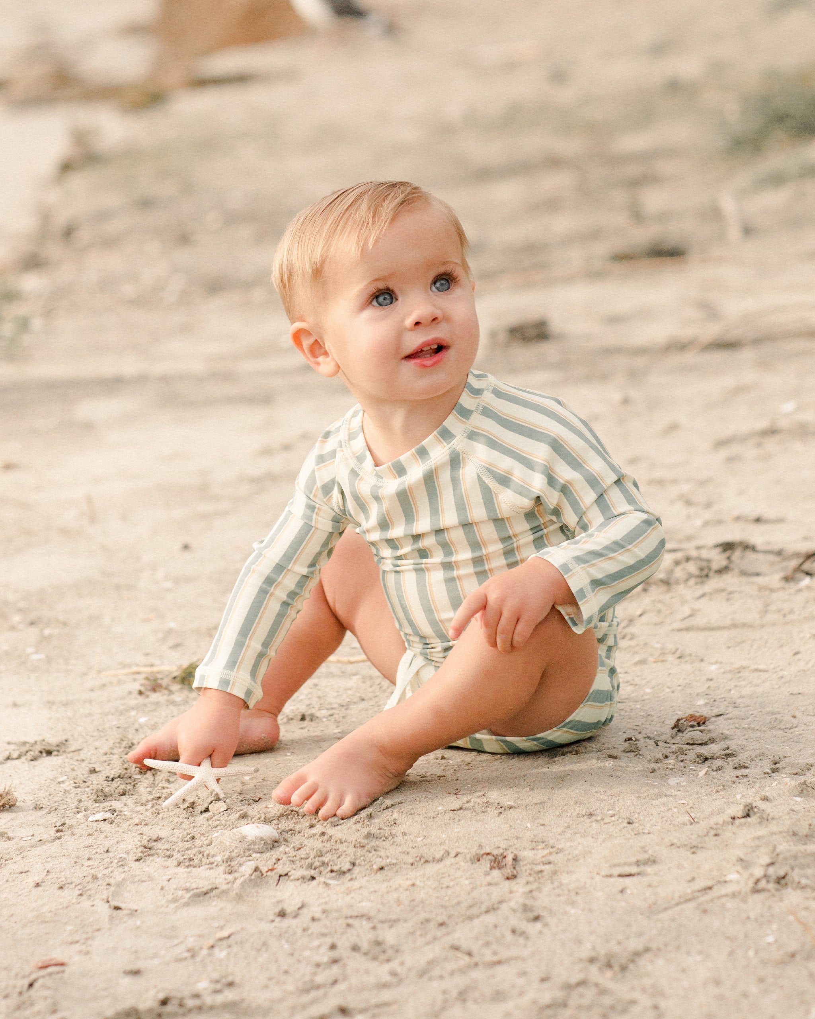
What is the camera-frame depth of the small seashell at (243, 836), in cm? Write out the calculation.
Edges: (214, 838), (279, 836)
Actual size parallel to the image plane ≈ 10.9 cm
Size in the image = √((279 − 214)² + (838 − 836)²) = 65 px
Focal length ≈ 2290 px
Depth = focal length × actual size ÷ size in the image = 2290 × 10.9 ÷ 65 = 384.0 cm
